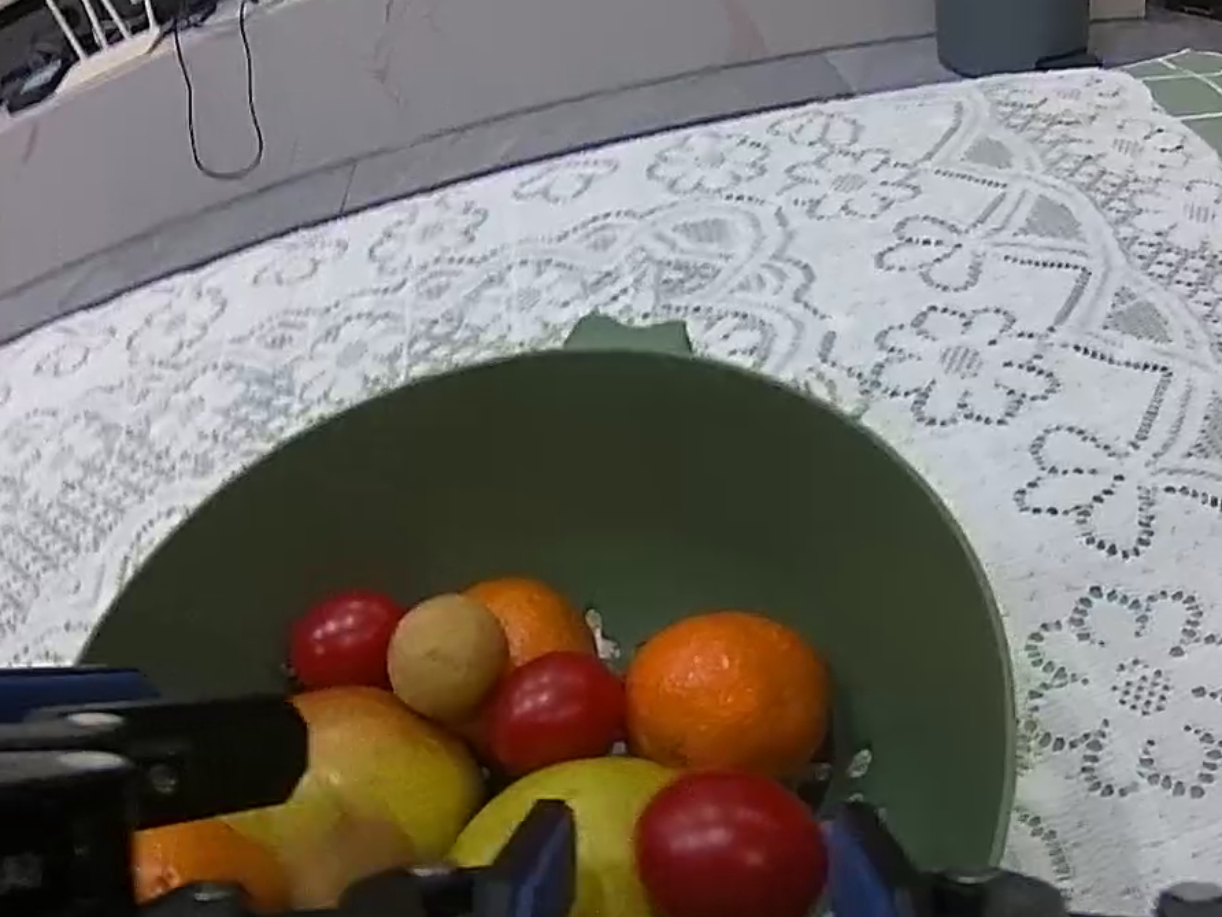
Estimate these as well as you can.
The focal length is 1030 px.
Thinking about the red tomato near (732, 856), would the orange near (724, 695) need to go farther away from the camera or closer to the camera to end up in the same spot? closer
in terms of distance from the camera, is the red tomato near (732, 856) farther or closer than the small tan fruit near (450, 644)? closer
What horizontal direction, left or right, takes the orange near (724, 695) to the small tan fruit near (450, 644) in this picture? left
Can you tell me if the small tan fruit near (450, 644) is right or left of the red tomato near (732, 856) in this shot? left
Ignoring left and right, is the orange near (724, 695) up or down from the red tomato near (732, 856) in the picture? up
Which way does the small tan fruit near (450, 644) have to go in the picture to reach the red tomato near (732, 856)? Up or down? down
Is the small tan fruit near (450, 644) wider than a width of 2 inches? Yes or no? no
